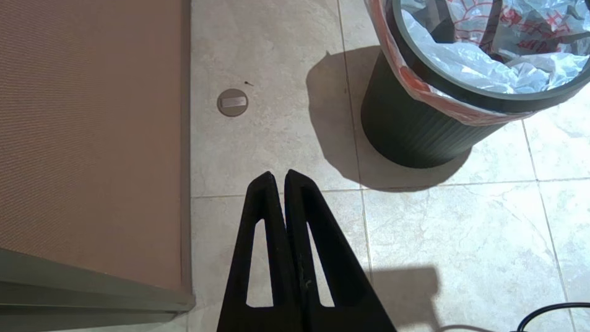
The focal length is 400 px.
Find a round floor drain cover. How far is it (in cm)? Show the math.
Position in the image: (232, 101)
Edge pixels: (217, 102), (247, 102)
Apparent size = 247 - 217 = 30 px
Real size ≈ 5.8 cm
Distance from the camera = focal length · real size / apparent size = 400 · 5.8 / 30 = 77.3 cm
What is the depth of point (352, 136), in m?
0.729
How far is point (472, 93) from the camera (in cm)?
43.6
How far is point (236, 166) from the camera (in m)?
0.727
